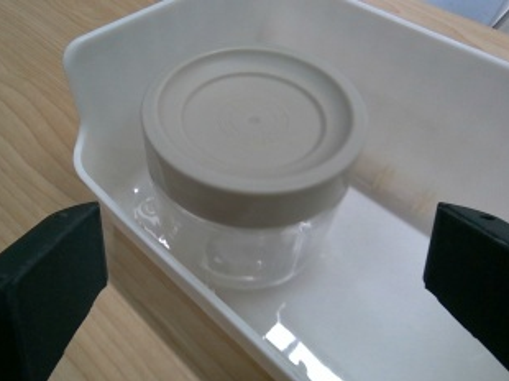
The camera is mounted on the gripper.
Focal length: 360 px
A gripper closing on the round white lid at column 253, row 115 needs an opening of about 7.2 cm.
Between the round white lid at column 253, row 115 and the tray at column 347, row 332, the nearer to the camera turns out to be the round white lid.
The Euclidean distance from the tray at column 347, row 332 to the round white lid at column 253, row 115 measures 11.1 cm.
